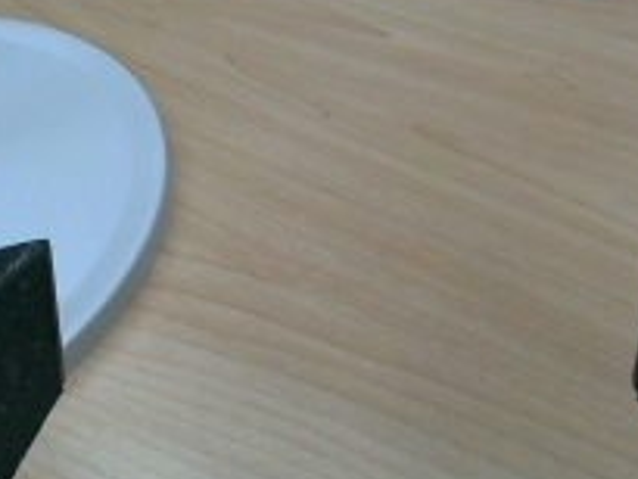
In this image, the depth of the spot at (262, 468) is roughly 18.1 cm.
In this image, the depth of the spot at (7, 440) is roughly 8.1 cm.
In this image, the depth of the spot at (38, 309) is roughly 9.0 cm.
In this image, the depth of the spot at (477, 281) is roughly 22.2 cm.
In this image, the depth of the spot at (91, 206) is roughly 22.6 cm.
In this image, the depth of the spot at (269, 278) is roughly 22.1 cm.
